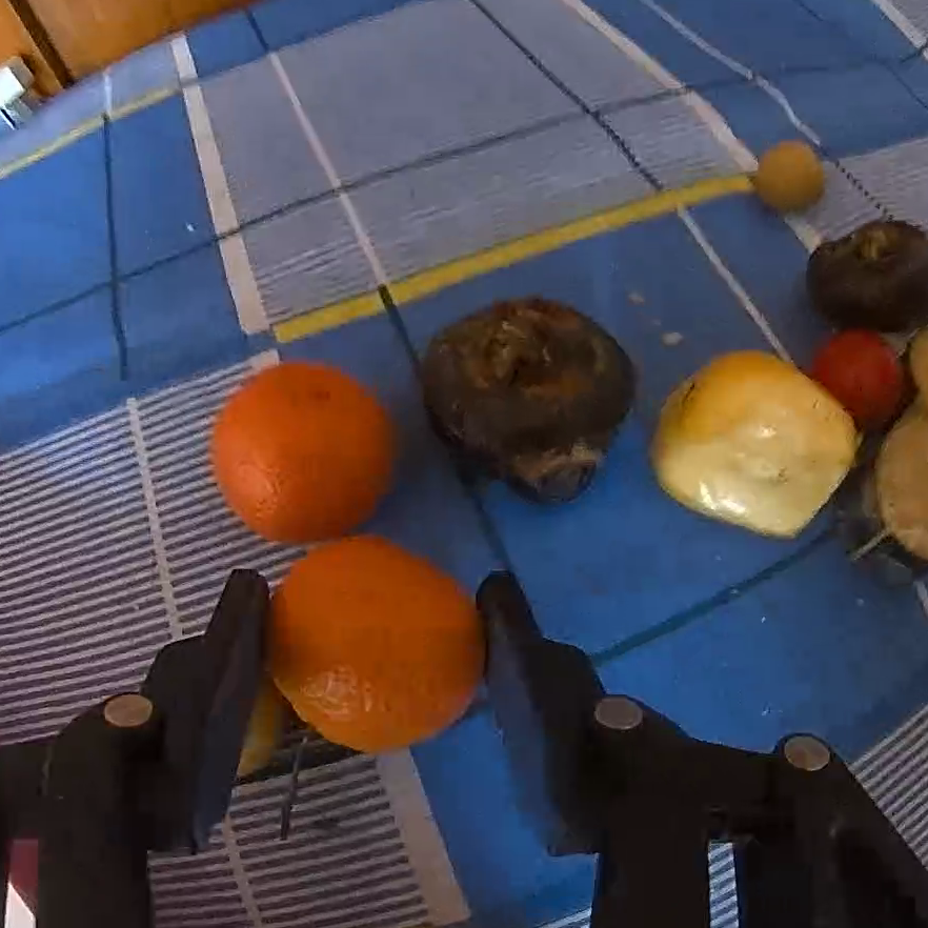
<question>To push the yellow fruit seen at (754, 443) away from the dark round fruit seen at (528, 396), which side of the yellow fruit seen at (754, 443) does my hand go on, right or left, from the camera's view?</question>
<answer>left</answer>
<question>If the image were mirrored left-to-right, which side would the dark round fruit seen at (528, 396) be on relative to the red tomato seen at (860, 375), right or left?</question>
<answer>right</answer>
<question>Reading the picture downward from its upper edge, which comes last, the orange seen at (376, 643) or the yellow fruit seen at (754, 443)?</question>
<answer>the orange</answer>
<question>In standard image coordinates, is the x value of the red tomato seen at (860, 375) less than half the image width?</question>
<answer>no</answer>
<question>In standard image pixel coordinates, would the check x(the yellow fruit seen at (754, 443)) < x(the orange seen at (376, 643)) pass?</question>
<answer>no</answer>
